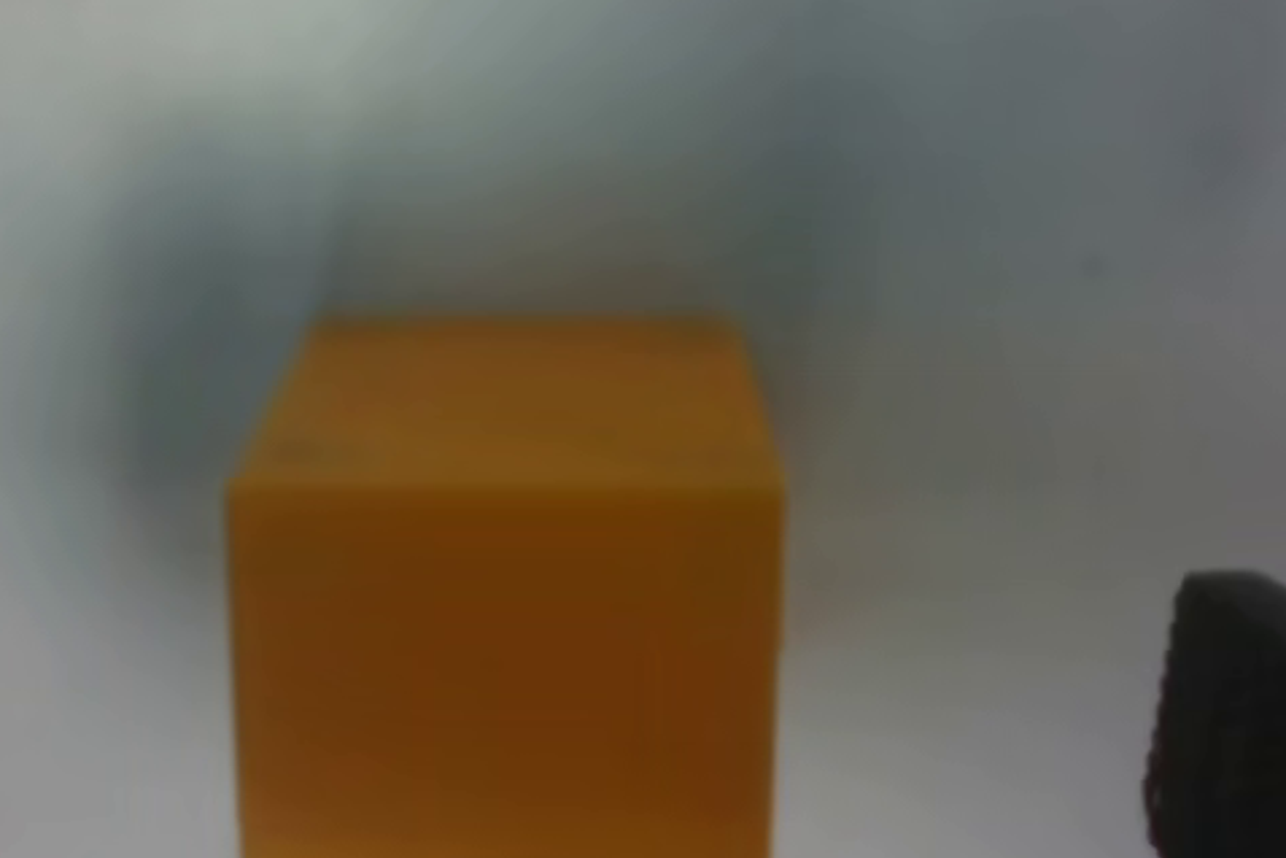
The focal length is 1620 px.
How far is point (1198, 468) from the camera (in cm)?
14.6
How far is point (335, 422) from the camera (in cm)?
12.7
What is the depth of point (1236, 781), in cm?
10.7
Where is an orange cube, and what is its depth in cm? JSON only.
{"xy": [505, 613], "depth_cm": 11.5}
